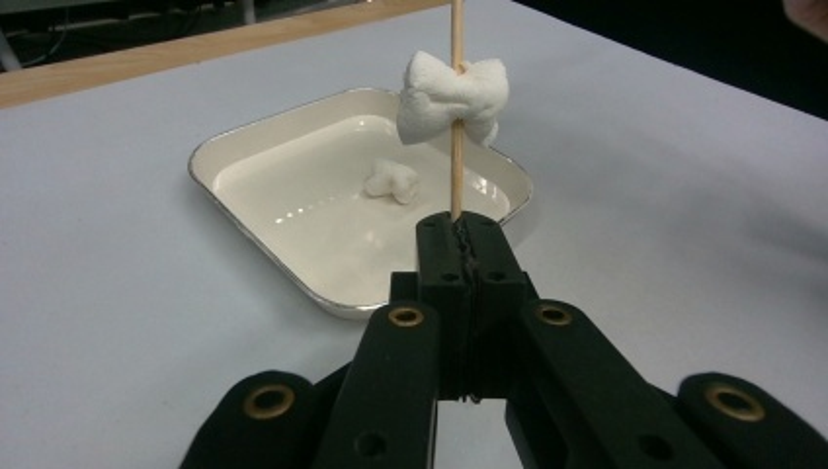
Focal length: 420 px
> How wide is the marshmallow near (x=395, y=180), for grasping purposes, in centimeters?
2cm.
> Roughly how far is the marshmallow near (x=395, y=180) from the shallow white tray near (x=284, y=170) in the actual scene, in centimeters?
7cm.
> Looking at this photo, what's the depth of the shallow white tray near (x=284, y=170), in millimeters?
251mm.
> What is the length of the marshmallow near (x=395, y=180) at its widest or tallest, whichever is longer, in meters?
0.03m.
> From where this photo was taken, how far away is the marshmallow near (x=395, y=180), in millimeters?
244mm.
